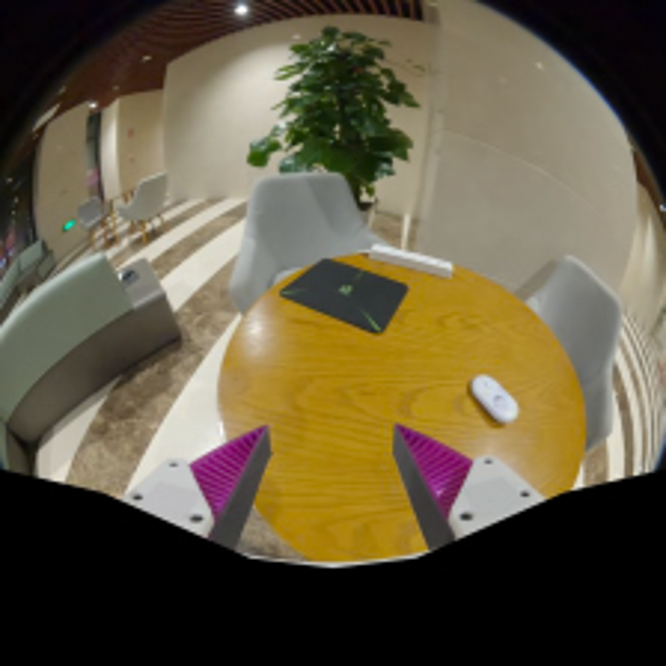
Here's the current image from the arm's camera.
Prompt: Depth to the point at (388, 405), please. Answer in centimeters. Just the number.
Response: 38.2

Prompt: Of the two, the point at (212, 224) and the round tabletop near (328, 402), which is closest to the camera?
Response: round tabletop near (328, 402)

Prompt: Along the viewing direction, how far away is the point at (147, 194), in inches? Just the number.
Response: 79.6

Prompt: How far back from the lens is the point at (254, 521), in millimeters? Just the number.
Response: 797

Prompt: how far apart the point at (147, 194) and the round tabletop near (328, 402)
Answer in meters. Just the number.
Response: 3.131

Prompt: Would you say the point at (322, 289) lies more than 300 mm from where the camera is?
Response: Yes

